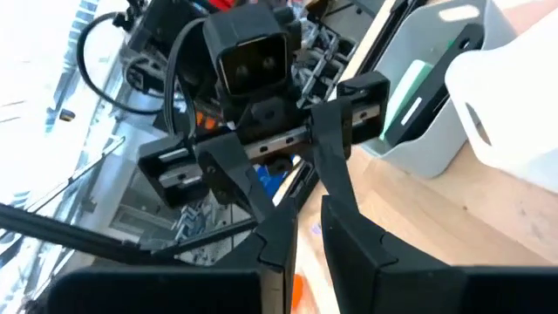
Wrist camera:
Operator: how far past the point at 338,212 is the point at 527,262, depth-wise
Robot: Looks like 0.137 m.
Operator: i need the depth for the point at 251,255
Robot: The camera is 0.061 m from the point at 251,255.
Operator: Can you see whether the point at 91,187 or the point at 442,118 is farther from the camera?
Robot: The point at 91,187, it's more distant.
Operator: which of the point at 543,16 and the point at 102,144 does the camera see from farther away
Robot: The point at 102,144, it's more distant.
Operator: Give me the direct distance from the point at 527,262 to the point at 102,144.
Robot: roughly 5.091 m
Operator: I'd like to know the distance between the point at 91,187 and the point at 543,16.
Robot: Roughly 5.063 m in a straight line.
